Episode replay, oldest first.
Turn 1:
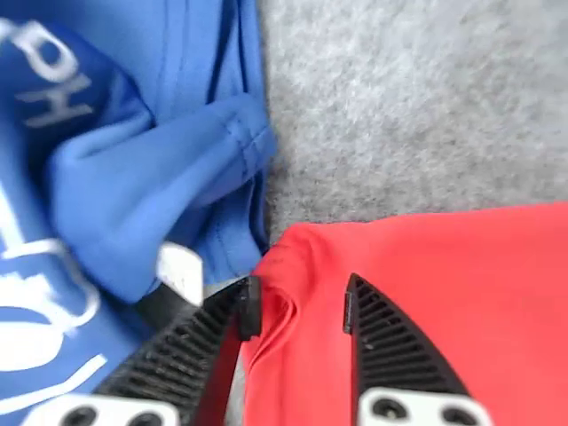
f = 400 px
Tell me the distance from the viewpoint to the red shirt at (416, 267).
Looks like 5.4 in.
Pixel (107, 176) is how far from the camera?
Looks like 4.0 in.
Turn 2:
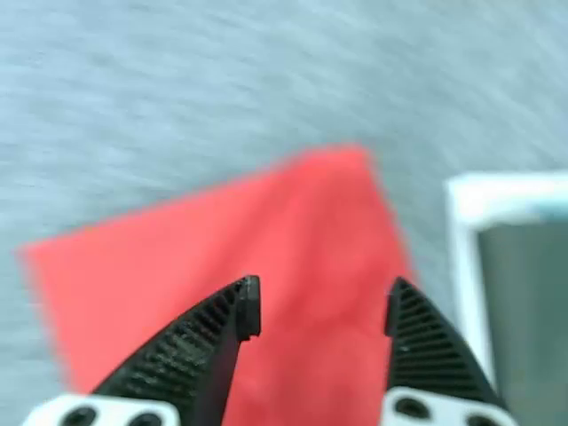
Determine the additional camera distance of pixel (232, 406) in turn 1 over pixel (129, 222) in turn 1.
2.8 in, approximately.
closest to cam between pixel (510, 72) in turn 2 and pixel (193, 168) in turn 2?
Pixel (193, 168) in turn 2 is closest.
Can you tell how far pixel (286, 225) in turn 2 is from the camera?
Around 8.6 in.
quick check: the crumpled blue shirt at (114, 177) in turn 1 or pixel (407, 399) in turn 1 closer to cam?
Pixel (407, 399) in turn 1, by the look of it.
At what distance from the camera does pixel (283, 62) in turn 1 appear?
It's roughly 5.2 in from the lens.
